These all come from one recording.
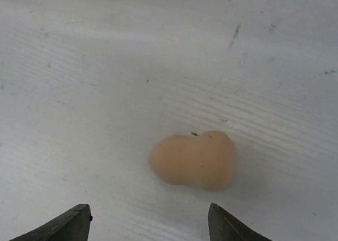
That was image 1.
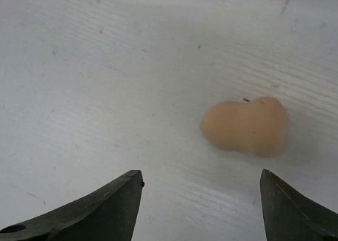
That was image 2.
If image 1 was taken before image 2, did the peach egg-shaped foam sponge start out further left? yes
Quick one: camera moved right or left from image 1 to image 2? left
